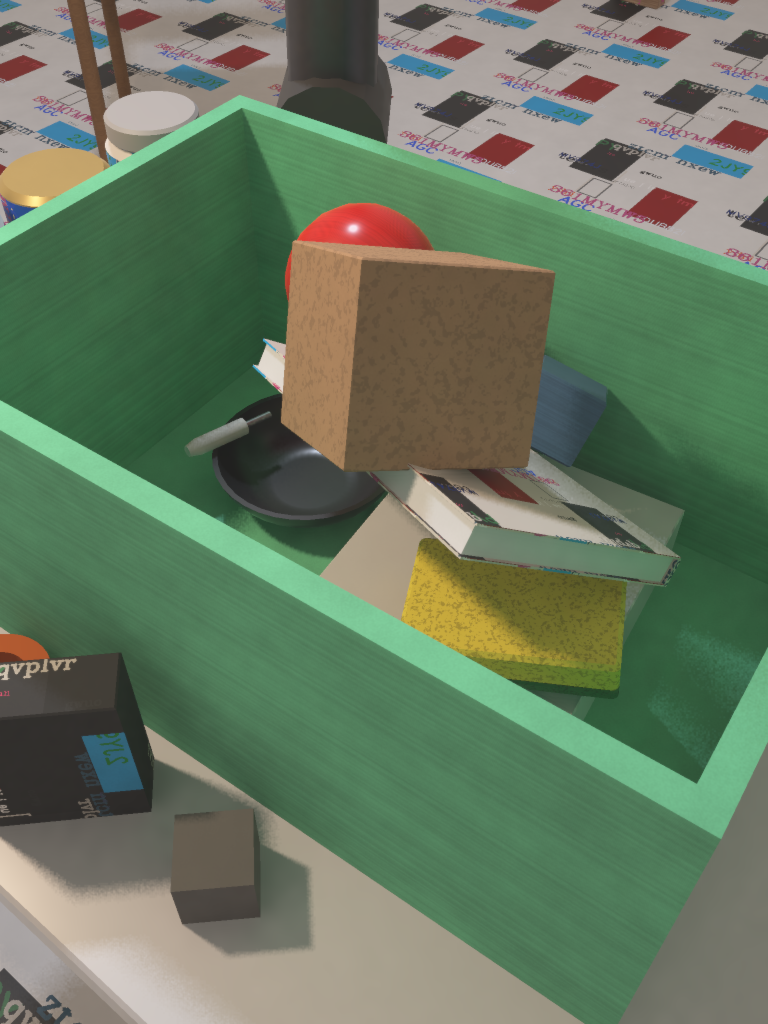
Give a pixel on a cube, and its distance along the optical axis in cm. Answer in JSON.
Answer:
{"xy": [565, 411], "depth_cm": 48.4}

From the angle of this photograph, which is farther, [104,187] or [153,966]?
[104,187]

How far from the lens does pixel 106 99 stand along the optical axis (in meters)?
2.29

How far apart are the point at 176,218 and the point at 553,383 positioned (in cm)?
22.1

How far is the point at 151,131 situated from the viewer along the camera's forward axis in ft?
1.98

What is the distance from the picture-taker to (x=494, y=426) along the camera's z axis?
1.258 feet

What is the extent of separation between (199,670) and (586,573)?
155mm

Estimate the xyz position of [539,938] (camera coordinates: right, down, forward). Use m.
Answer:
(0.056, 0.153, 0.361)

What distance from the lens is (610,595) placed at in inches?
16.75

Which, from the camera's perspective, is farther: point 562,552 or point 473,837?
point 562,552

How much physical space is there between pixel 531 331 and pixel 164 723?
0.24 m

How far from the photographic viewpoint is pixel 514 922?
36.5cm

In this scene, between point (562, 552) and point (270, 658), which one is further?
point (562, 552)

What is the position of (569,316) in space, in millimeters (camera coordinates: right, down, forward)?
(92, -97, 500)

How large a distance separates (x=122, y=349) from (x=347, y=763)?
28.3 cm

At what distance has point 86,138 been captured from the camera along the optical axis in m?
2.16

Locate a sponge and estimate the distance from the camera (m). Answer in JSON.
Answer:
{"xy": [521, 620], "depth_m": 0.423}

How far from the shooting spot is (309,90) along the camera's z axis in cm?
56.7

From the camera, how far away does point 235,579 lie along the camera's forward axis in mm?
327
